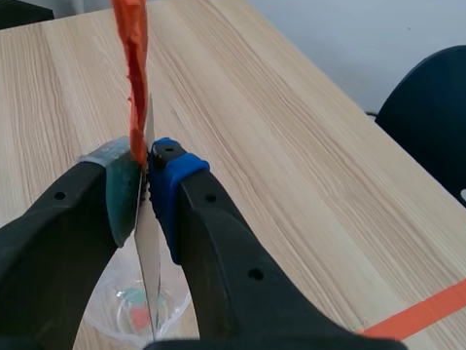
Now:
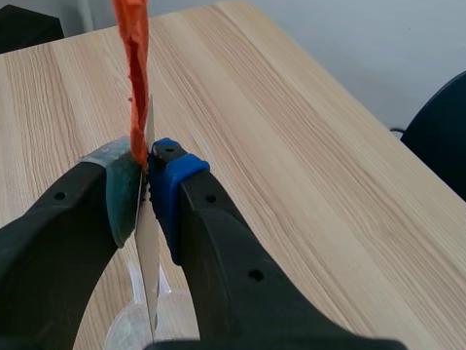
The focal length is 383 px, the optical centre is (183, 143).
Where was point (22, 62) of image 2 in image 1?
[14, 41]
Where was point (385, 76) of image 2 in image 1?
[365, 71]
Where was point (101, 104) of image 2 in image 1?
[88, 80]
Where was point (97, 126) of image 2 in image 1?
[83, 99]
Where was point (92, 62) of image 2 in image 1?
[81, 43]
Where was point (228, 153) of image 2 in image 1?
[205, 126]
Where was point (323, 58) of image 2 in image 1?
[306, 53]
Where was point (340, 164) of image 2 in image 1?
[311, 138]
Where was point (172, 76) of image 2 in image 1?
[157, 57]
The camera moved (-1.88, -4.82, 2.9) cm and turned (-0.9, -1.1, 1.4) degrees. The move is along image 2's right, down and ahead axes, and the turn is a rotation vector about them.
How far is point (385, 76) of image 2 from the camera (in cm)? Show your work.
In image 1: (365, 71)
Lens distortion: small
With the camera's turn undone = (365, 71) rotated by (0.9, 1.1, -1.4) degrees = (373, 59)
Disparity in y = 59 − 76 = -17 px
Pixels from centre = 59 − 143 = -84 px
Depth = (focal length × move down − pixels from centre × move ahead) / disparity = (383 × (-4.82) − (-84) × 2.9) / (-17) = (-1846.06 − (-243.6)) / (-17) = -1602.46 / (-17) = 94.3 cm
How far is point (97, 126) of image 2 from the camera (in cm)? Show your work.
In image 1: (83, 99)
Lens distortion: small
With the camera's turn undone = (83, 99) rotated by (0.9, 1.1, -1.4) degrees = (90, 95)
Disparity in y = 95 − 126 = -31 px
Pixels from centre = 95 − 143 = -48 px
Depth = (focal length × move down − pixels from centre × move ahead) / disparity = (383 × (-4.82) − (-48) × 2.9) / (-31) = (-1846.06 − (-139.2)) / (-31) = -1706.86 / (-31) = 55.1 cm
